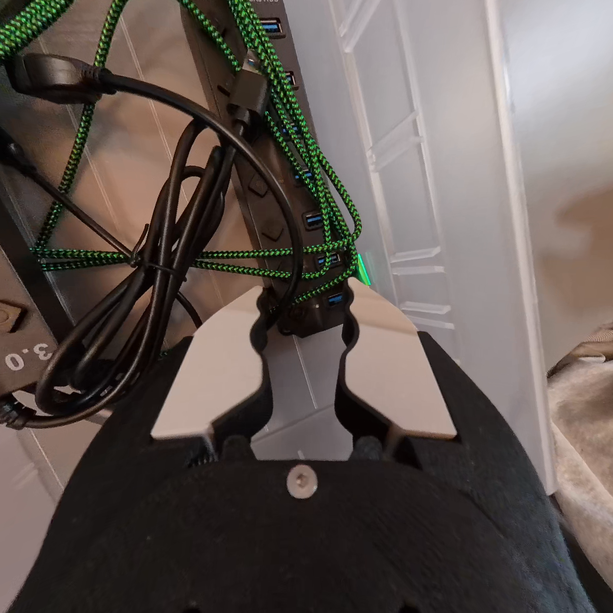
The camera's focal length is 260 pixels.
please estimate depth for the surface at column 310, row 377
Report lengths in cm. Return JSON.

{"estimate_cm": 16.8}

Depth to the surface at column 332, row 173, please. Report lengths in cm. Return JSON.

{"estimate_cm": 11.6}

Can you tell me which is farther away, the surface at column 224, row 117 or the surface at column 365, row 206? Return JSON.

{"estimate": "surface at column 365, row 206"}

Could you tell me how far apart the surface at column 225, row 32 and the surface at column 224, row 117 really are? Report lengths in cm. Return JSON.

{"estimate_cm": 3.1}

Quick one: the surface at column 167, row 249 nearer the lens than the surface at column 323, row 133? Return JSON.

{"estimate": true}

